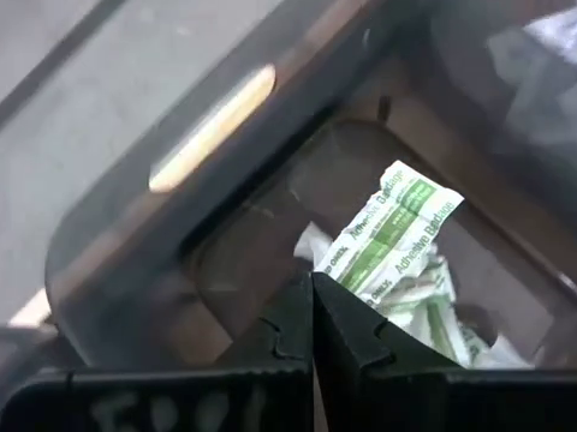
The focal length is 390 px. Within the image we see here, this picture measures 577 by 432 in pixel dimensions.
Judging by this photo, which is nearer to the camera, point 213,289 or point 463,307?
point 463,307

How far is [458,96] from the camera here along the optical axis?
0.583ft

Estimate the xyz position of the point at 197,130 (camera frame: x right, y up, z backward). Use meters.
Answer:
(-0.029, 0.028, -0.125)

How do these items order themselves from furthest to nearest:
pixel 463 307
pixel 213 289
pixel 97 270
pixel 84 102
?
pixel 84 102 → pixel 213 289 → pixel 463 307 → pixel 97 270

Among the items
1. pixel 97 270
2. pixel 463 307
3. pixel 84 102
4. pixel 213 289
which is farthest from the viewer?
pixel 84 102

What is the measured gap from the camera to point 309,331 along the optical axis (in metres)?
0.070

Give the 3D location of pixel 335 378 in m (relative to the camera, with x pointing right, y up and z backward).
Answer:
(0.009, -0.032, -0.077)

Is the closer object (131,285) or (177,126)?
(177,126)

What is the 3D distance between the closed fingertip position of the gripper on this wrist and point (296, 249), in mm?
65

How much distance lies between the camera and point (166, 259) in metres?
0.166

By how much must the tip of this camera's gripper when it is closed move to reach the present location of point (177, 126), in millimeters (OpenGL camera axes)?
(-41, 48, -9)

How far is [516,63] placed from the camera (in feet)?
0.559

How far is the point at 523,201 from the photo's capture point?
163mm

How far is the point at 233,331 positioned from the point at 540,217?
0.458 ft

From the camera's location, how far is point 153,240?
14.3cm

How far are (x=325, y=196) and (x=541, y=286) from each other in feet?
0.313

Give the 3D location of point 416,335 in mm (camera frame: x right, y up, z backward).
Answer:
(49, -46, -150)

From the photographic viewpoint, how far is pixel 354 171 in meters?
0.180

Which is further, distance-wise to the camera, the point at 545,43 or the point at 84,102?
the point at 84,102

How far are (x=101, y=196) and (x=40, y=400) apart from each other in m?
0.087

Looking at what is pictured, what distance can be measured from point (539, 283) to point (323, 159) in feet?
0.339

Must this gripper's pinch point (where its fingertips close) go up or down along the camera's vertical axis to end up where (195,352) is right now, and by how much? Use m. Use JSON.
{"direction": "down", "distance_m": 0.042}

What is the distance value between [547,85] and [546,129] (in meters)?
0.017

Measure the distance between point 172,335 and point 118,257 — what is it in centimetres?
6.7

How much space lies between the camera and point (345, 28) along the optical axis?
0.436 ft

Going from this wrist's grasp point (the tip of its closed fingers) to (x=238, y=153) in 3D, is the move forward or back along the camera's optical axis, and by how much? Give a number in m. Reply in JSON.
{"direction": "forward", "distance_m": 0.039}

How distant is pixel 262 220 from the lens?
182 millimetres
